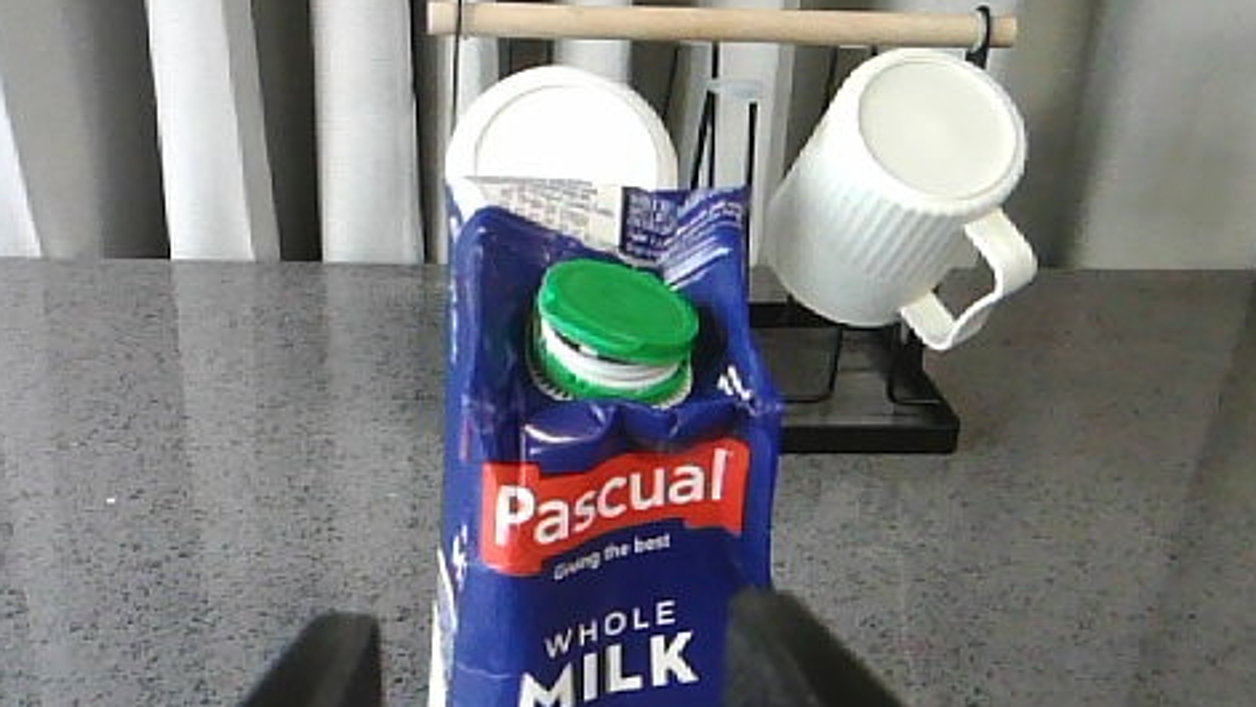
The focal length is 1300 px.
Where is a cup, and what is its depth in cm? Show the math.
Pixel: (908, 172)
Endpoints: (848, 324), (996, 84)
Size in the image = √((996 − 848)² + (324 − 84)²) = 282 px
Physical size ≈ 11.6 cm
Depth = focal length × physical size ÷ size in the image = 1300 × 11.6 ÷ 282 = 53.5 cm
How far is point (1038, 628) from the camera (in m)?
0.470
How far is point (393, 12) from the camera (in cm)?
66.6
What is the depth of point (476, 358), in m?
0.229
